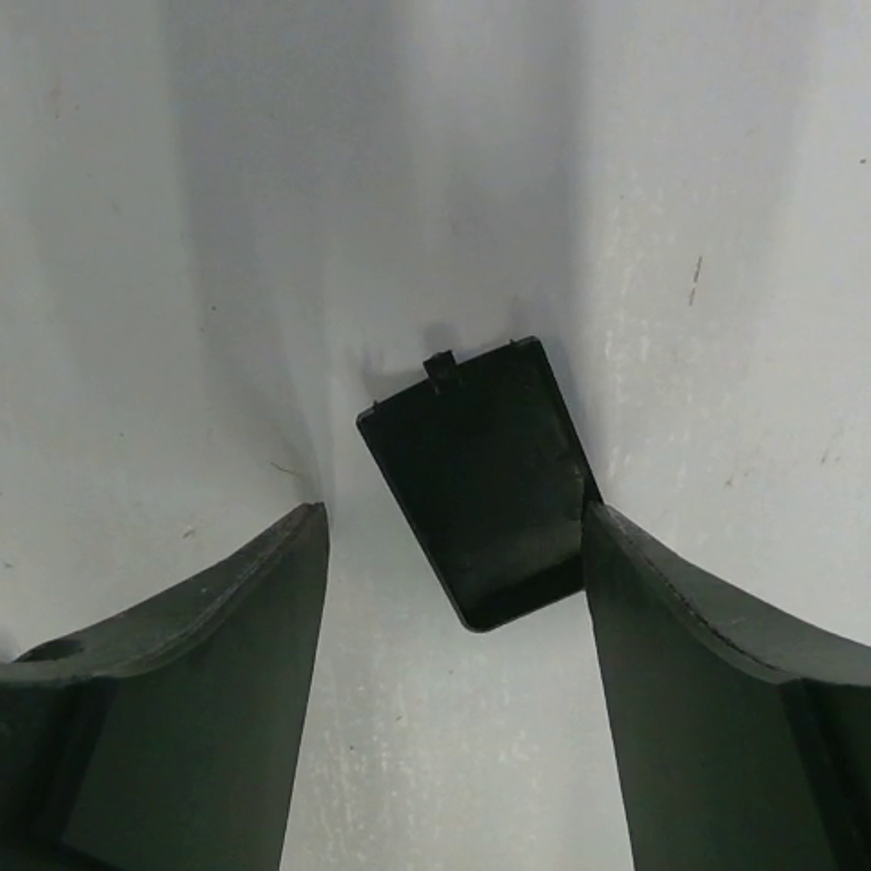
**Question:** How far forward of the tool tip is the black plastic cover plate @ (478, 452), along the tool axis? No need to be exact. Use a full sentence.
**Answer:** Projected onto the approach axis, the distance from the fingertips to the black plastic cover plate comes to 1 centimeter.

